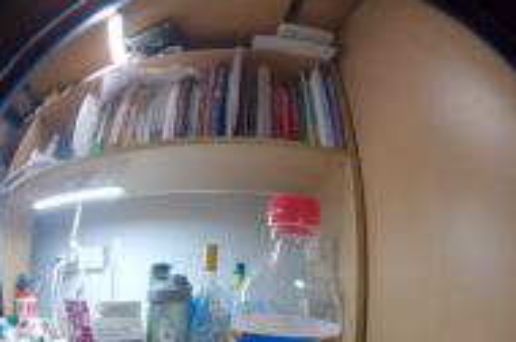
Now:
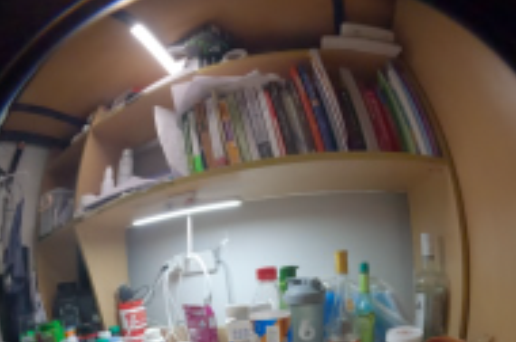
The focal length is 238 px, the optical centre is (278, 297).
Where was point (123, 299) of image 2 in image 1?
[20, 288]
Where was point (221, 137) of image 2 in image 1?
[122, 123]
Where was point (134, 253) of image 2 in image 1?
[38, 243]
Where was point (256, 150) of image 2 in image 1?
[147, 136]
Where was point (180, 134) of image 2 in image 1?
[96, 121]
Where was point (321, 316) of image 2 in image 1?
[185, 318]
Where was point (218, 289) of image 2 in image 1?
[103, 288]
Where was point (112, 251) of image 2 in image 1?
[21, 236]
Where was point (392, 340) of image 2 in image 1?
out of view
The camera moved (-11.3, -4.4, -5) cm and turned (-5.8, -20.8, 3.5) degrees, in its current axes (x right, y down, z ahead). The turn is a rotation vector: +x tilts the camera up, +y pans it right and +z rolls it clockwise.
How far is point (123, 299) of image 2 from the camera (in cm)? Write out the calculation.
In image 1: (20, 288)
Lens distortion: too large to triangulate
Estimated depth ≈ 68.4 cm
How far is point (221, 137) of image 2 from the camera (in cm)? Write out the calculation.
In image 1: (122, 123)
Lens distortion: too large to triangulate
Estimated depth ≈ 43.6 cm
